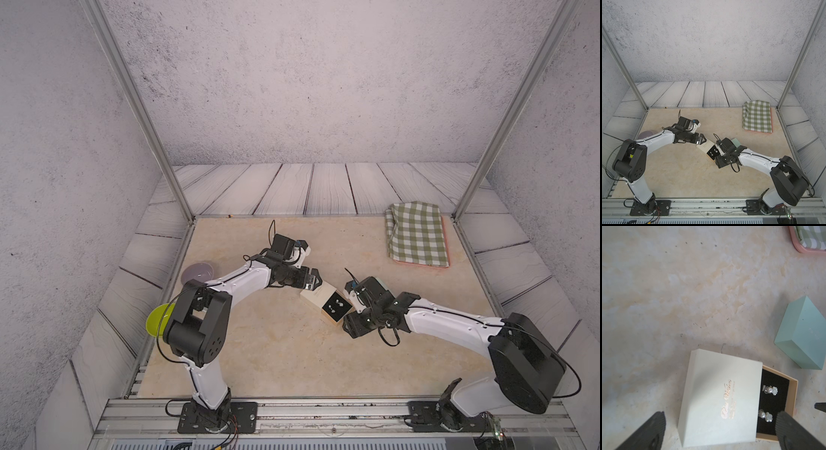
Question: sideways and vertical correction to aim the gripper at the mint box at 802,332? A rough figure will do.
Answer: Go 14 centimeters right and 1 centimeter up.

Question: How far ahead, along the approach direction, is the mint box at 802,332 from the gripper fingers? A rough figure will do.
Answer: That'd be 13 centimeters.

